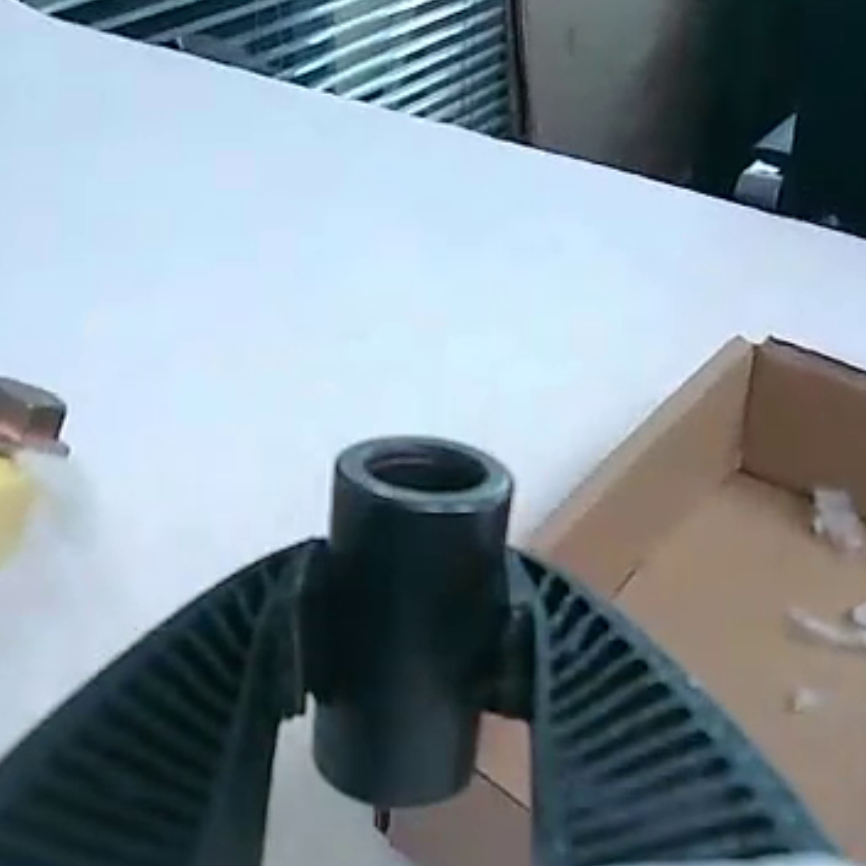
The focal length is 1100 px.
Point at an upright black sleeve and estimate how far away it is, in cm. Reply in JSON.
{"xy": [415, 518], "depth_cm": 11.9}
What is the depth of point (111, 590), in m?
0.292
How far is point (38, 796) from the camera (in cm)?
8.9
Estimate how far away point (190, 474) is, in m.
0.330
